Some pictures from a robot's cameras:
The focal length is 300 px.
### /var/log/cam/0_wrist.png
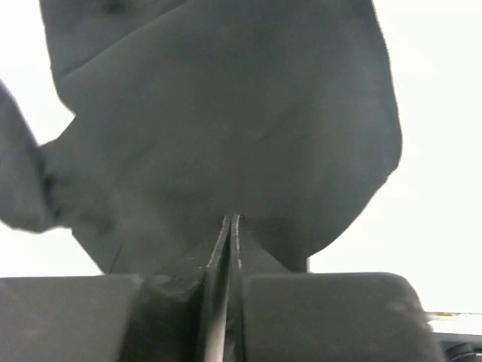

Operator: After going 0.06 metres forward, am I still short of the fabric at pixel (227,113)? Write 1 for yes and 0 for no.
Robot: 1
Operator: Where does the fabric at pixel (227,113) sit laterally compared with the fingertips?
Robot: For the fabric at pixel (227,113): 0.008 metres left.
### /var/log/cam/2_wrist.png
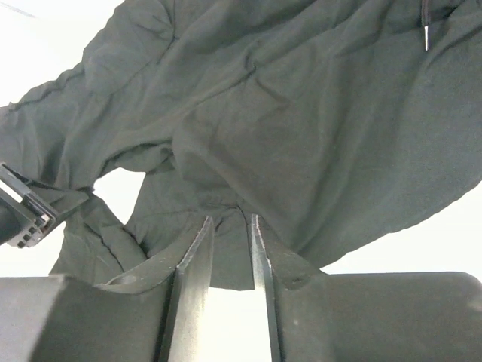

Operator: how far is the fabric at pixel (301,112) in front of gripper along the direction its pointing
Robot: 0.154 metres along the approach axis.
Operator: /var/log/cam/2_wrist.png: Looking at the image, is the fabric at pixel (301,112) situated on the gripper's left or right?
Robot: Right for the fabric at pixel (301,112).
